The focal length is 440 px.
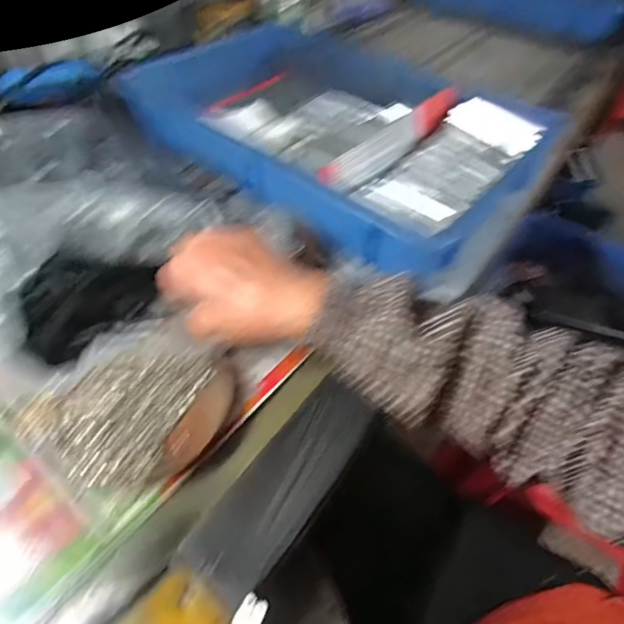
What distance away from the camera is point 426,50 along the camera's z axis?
0.792 metres

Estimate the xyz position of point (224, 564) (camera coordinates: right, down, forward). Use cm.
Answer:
(-5.0, 14.6, 25.4)

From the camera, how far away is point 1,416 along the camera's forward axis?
30.8 centimetres

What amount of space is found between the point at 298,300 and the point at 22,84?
17.78 inches

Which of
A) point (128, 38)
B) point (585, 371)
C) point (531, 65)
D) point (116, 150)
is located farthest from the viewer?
point (531, 65)

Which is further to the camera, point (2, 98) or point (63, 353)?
point (2, 98)

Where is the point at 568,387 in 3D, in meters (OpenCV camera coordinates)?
(0.153, 0.045, 0.260)

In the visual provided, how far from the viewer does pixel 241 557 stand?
0.841 feet

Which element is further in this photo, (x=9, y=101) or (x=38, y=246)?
(x=9, y=101)

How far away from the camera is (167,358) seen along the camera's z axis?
0.319 meters

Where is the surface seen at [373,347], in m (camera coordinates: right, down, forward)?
(0.037, 0.022, 0.264)

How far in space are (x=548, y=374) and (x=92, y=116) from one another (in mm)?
439

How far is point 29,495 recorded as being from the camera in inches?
10.96

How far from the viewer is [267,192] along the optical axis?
44.5 cm

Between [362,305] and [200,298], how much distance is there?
11.2 cm

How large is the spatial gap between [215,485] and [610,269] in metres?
0.595

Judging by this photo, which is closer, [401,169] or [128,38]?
[401,169]

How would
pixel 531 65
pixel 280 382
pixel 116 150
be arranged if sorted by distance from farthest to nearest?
pixel 531 65 → pixel 116 150 → pixel 280 382

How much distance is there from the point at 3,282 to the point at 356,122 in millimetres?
474

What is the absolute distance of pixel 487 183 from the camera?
0.439m

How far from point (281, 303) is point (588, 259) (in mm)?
544

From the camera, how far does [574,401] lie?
259 mm

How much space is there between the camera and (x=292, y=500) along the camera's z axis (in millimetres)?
275
